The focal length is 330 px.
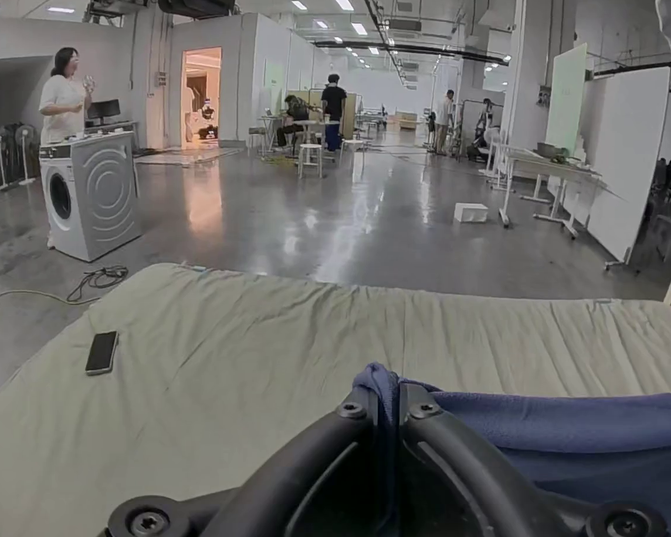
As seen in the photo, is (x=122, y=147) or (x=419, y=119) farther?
(x=419, y=119)

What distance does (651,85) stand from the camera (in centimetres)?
156.2

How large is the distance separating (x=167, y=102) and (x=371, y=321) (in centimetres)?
766.0

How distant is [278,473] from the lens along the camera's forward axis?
6.7 centimetres

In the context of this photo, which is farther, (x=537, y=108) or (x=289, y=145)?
(x=289, y=145)

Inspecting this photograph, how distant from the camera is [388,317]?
2.894ft

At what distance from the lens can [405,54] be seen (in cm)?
598.7

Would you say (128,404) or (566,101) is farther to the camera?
(566,101)

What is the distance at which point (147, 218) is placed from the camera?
9.852 ft

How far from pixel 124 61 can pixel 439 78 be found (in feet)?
22.252

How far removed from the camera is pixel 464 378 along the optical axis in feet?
2.190

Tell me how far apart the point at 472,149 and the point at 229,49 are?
5518mm

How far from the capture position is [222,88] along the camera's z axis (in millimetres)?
6179

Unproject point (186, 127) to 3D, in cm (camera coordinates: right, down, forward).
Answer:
(-338.3, -298.4, 653.4)

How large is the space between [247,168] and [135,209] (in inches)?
117.37

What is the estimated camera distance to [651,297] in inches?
68.40

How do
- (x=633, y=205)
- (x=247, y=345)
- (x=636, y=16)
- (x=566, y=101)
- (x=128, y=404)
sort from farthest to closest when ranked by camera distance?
(x=636, y=16) > (x=566, y=101) > (x=633, y=205) > (x=247, y=345) > (x=128, y=404)

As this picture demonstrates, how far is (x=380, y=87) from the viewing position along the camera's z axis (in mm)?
6346

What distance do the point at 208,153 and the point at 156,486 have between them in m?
6.603

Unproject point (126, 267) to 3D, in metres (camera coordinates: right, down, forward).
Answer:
(-1.423, 0.020, 2.020)

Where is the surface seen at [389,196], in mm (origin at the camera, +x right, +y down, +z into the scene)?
(626, -848, 3854)

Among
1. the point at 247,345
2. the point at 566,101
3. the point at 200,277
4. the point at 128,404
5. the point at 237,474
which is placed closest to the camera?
the point at 237,474

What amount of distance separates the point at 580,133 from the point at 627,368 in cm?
372.2
